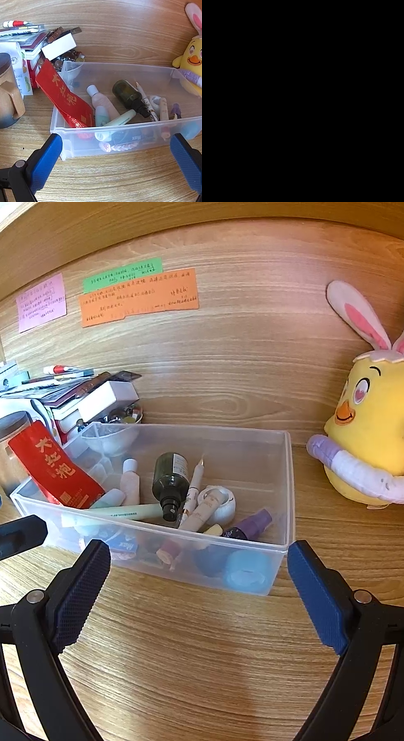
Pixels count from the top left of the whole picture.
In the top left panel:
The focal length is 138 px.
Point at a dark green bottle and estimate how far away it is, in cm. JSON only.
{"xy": [128, 93], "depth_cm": 25.3}
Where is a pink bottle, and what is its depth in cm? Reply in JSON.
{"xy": [102, 101], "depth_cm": 25.9}
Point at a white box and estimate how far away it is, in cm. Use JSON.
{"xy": [59, 46], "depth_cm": 25.7}
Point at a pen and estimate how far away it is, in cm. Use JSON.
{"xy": [144, 97], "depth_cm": 27.1}
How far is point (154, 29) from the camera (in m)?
0.344
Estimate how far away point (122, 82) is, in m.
0.271
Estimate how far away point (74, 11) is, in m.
0.277
